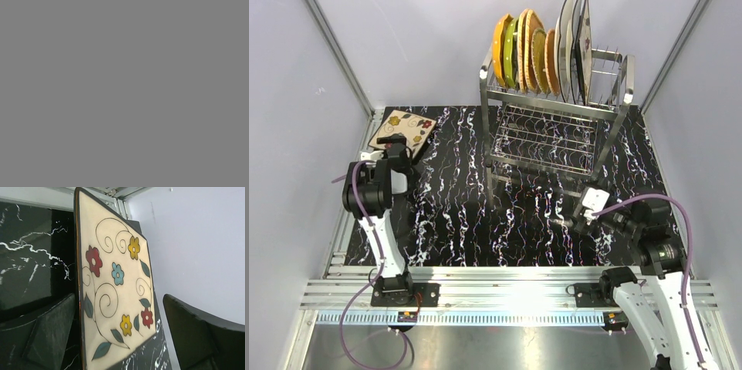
**Question:** From the wrist camera view, how far is the square beige floral plate at [115, 290] from the fingertips?
(A) 4.3 in
(B) 2.8 in
(C) 1.8 in
**Answer:** (B)

